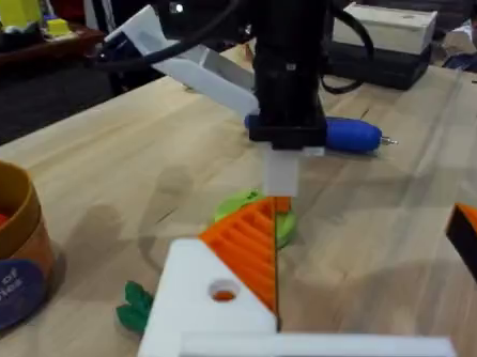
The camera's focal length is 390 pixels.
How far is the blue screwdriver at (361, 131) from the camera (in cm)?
54.8
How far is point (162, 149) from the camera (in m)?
0.574
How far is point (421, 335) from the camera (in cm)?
33.0
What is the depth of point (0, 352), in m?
0.310
